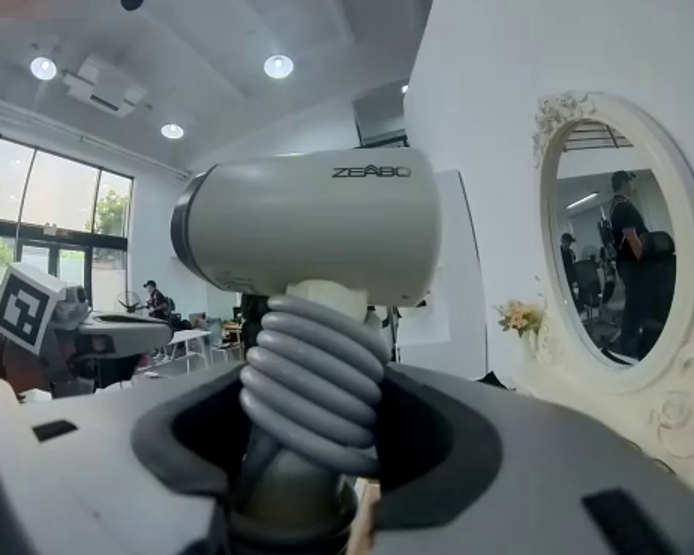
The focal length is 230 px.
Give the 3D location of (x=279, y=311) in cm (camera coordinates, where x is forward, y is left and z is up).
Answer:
(9.1, 2.8, -1.4)

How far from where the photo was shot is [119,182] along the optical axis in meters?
3.458

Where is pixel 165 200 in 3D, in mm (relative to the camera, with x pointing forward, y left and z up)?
(4569, 4746, 1966)

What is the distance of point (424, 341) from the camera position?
1.526 meters

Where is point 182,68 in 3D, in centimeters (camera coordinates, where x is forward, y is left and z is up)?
(248.6, 301.5, 394.3)

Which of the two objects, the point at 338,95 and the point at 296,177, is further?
the point at 338,95

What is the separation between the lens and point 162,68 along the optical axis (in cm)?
227.8

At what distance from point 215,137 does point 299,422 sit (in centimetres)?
642.2

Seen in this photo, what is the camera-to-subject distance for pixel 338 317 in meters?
0.090

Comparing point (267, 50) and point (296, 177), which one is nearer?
point (296, 177)

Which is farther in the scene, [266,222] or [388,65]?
[388,65]

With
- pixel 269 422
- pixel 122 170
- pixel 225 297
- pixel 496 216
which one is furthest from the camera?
pixel 225 297

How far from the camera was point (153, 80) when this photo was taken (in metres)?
2.416

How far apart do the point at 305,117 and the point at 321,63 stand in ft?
3.990

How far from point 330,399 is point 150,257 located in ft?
20.787

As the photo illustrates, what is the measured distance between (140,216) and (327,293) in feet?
20.930

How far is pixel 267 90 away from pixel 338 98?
159.2cm

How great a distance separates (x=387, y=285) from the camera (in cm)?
10.2

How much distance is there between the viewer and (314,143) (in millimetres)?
4077

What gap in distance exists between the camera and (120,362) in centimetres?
17.9

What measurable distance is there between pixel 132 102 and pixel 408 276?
576.8 cm

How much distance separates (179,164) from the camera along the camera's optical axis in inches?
186.11

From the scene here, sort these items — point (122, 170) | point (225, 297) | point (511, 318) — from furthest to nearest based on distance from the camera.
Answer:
point (225, 297) > point (122, 170) > point (511, 318)
